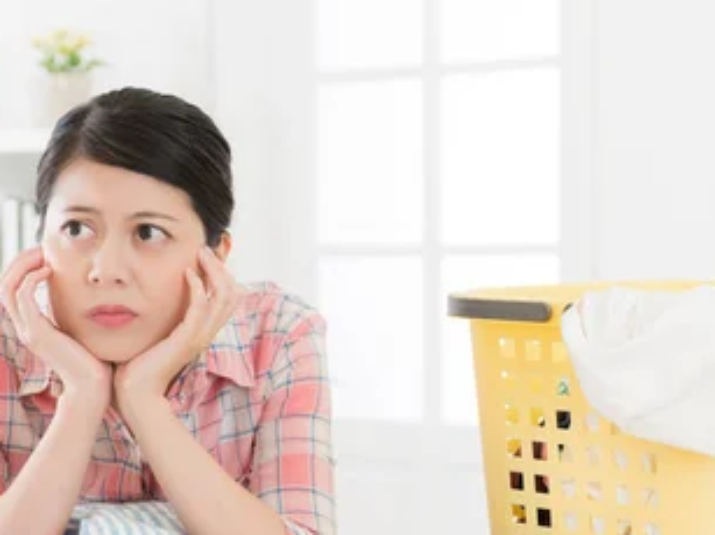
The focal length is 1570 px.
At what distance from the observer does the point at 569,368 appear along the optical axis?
1.28 metres

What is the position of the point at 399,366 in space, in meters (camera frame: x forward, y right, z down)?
(3.31, 0.09, 0.21)

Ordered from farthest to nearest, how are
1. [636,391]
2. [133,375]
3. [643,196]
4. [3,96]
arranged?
[3,96] → [643,196] → [133,375] → [636,391]

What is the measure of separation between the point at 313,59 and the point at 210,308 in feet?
6.00

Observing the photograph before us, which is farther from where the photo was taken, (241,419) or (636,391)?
(241,419)

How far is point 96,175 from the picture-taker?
154 centimetres

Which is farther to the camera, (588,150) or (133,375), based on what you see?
(588,150)

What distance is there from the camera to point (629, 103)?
3.02m

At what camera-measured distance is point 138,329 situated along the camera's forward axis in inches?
63.1

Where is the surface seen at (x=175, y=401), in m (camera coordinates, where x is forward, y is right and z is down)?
(1.72, -0.20, 0.15)

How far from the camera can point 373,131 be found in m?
3.31

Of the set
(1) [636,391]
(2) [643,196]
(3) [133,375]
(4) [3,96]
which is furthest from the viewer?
(4) [3,96]

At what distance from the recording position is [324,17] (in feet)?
11.0

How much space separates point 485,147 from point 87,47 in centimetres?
93

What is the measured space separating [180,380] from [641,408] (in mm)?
692

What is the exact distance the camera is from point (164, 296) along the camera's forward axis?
5.20 ft

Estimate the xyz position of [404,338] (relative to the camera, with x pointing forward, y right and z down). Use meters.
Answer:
(3.30, 0.10, 0.15)

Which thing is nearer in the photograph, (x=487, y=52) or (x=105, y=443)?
(x=105, y=443)

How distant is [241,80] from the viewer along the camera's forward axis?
339cm

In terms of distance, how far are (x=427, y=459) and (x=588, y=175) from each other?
68cm

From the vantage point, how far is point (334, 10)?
3353 mm

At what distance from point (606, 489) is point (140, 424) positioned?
0.51 metres

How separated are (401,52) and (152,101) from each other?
5.68 ft
